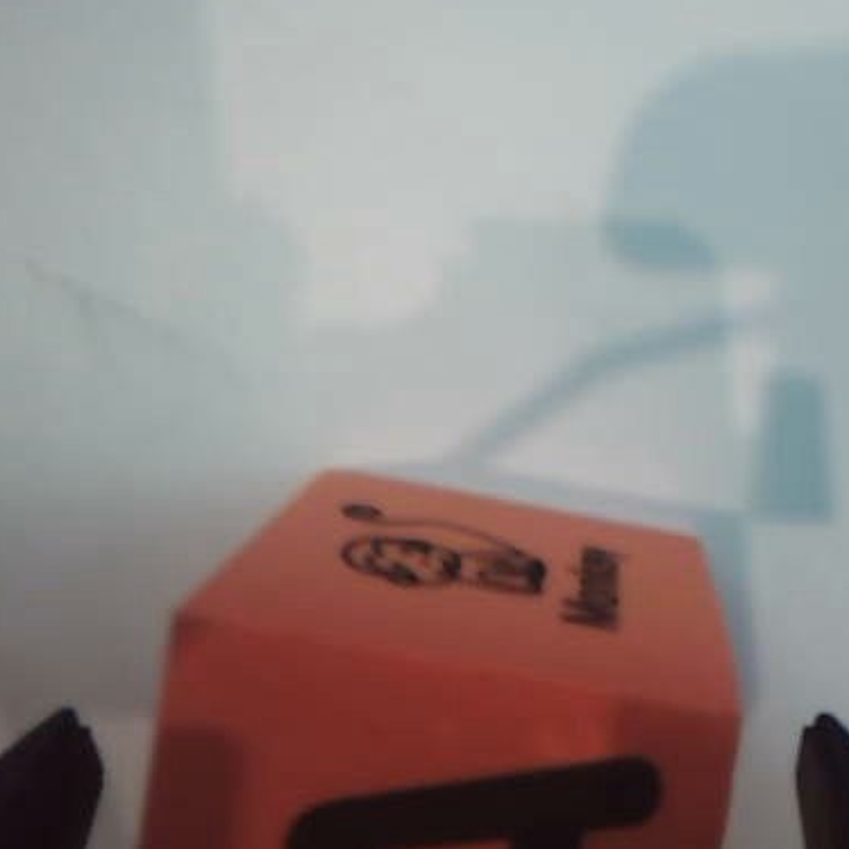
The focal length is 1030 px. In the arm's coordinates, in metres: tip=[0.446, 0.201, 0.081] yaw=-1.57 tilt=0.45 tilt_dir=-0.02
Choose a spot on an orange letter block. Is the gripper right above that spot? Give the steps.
Orange letter block: at (455, 720)
Spot straight below the gripper: (450, 752)
Error right in the picture ≈ 0.002 m
Error up in the picture ≈ 0.009 m
Picture right, in the arm's axes = (cos(yaw), sin(yaw)) = (cos(-1.57), sin(-1.57)) = (0.001, -1.000)
Picture up, in the arm's axes = (-sin(yaw), cos(yaw)) = (1.000, 0.001)
Move = error right * picture right + error up * picture up = 0.002 * (0.001, -1.000) + 0.009 * (1.000, 0.001) = (0.009, -0.002) m
Goal = tip + move = (0.446, 0.201) + (0.009, -0.002) = (0.455, 0.199) m
Length of the move = sqrt(0.009^2 + (-0.002)^2) = 0.009 m
Lined up (within 0.02 m)? 0.009 < 0.02, so yes
